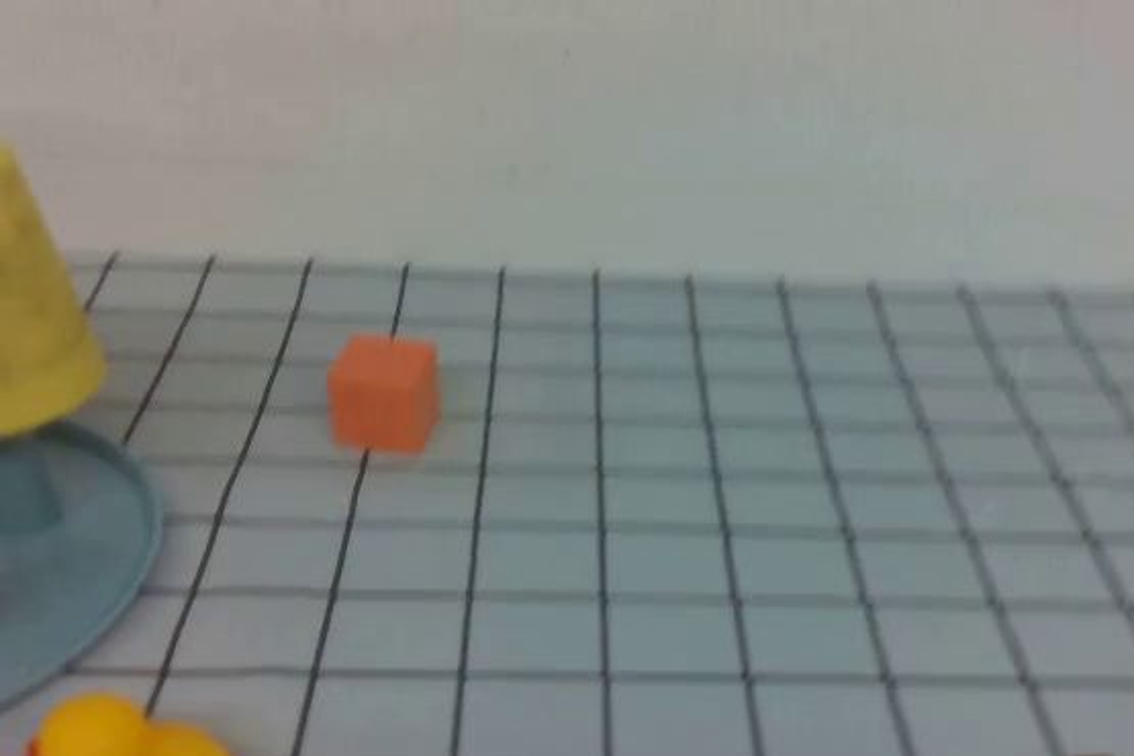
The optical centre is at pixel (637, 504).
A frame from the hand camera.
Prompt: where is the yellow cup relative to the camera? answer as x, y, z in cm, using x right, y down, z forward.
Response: (-18.8, -4.7, 40.0)

